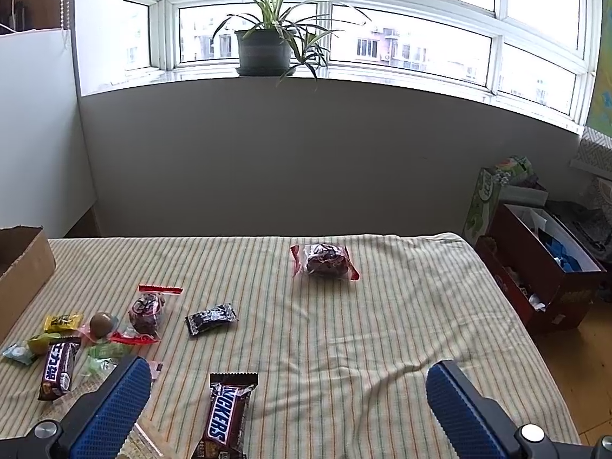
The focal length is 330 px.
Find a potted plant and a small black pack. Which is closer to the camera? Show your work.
Potted plant: at (266, 50), depth ≈ 65.6 cm
Small black pack: at (212, 318), depth ≈ 32.2 cm
Depths: 32.2 < 65.6
Closer: small black pack
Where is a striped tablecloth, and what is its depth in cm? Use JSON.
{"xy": [339, 346], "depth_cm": 30.8}
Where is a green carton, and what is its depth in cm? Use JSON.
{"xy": [496, 194], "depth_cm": 73.9}
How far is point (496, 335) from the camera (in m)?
0.299
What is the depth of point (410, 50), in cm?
126.3
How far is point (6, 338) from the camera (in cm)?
28.3
